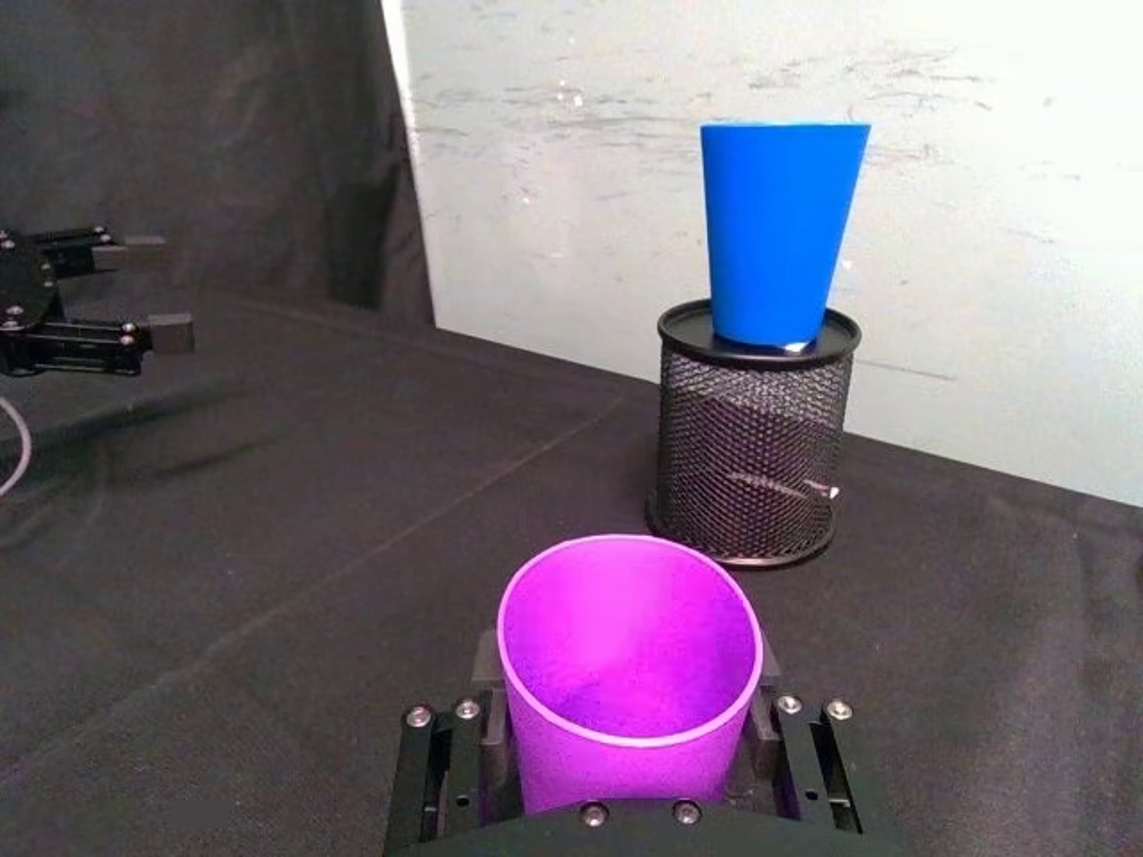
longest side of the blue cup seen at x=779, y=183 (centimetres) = 8.3
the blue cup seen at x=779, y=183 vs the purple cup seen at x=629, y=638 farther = blue cup
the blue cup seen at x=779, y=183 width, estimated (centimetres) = 5.0
